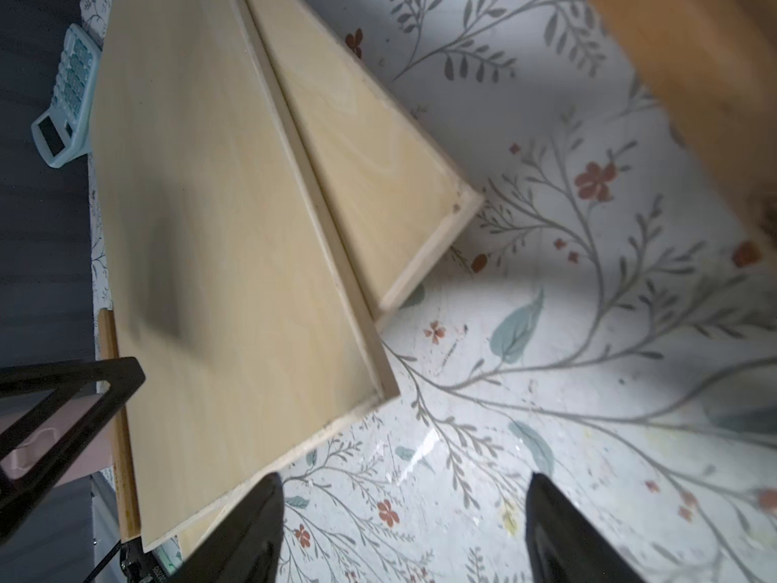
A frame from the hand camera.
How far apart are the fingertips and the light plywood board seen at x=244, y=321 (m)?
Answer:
0.103
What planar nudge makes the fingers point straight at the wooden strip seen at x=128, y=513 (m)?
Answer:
left: 0.216 and down: 0.168
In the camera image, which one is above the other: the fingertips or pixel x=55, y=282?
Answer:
pixel x=55, y=282
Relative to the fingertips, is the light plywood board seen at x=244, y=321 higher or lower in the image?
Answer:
higher
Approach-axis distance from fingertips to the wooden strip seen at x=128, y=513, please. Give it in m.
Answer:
0.103
